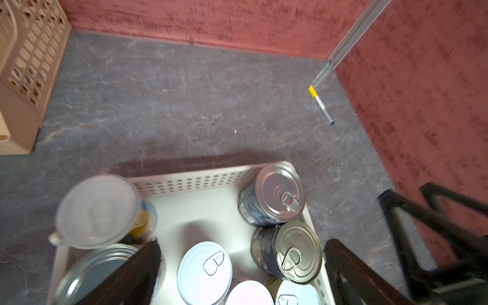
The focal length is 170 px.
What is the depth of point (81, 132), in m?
0.326
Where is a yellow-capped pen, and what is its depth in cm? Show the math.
Pixel: (312, 91)
Opposite edges: (309, 86), (333, 125)
Size in the image = sqrt((333 - 309)**2 + (125 - 86)**2) = 46 px
True size ~ 14.4 cm
Depth = focal length * true size / size in the image = 170 * 14.4 / 46 = 53.2 cm
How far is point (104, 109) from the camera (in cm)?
35.6
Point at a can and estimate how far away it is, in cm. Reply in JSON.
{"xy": [285, 246], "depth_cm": 24.2}
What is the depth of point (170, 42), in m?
0.488
